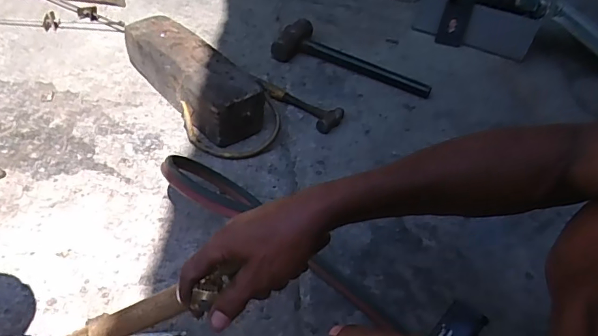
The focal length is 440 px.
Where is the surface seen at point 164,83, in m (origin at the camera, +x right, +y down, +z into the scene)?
(-0.309, -0.195, 1.007)

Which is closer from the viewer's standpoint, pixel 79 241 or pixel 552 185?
pixel 552 185

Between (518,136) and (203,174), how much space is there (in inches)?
21.63

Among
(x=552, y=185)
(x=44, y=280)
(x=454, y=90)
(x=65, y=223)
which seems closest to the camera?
(x=552, y=185)

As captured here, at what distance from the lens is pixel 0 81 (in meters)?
1.032

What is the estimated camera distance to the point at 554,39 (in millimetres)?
1281

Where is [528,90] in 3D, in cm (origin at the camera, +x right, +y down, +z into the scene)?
(63.2, -21.4, 122.7)

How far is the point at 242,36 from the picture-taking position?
127.9 centimetres

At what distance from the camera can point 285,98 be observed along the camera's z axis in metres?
1.074

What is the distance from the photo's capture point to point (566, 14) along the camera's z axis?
1.298 m

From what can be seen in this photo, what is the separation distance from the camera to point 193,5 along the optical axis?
4.550 feet

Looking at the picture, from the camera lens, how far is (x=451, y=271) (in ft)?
2.504

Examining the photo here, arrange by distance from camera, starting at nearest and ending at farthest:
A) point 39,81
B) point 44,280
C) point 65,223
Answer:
point 44,280 → point 65,223 → point 39,81

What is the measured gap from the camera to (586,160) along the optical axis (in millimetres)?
364

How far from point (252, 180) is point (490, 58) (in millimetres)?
861

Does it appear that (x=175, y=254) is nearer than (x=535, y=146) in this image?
No

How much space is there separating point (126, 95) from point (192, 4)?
498 millimetres

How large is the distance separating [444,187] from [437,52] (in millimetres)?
1054

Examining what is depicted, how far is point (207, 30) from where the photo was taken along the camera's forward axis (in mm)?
1291

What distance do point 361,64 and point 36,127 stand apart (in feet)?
2.635

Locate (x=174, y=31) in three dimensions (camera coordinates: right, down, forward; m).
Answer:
(-0.295, -0.324, 1.045)

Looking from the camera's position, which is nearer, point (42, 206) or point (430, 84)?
point (42, 206)

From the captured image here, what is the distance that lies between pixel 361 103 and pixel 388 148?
0.175m
